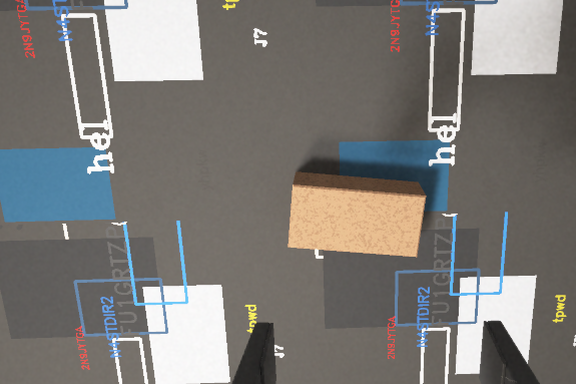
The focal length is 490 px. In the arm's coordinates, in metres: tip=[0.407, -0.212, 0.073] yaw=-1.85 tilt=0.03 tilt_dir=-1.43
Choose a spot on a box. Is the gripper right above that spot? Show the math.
Box: pixel (356, 215)
Spot straight below the gripper: (359, 228)
Gap right in the picture: about -0.002 m
Gap up in the picture: about 0.007 m
Picture right, in the arm's axes = (cos(yaw), sin(yaw)) = (cos(-1.85), sin(-1.85)) = (-0.276, -0.961)
Picture up, in the arm's axes = (-sin(yaw), cos(yaw)) = (0.961, -0.276)
Move = gap right * picture right + gap up * picture up = -0.002 * (-0.276, -0.961) + 0.007 * (0.961, -0.276) = (0.007, 0.000) m
Goal = tip + move = (0.407, -0.212) + (0.007, 0.000) = (0.414, -0.212) m
Distance to move = sqrt(0.007^2 + 0.000^2) = 0.007 m
Lined up (within 0.02 m)? 0.007 < 0.02, so yes
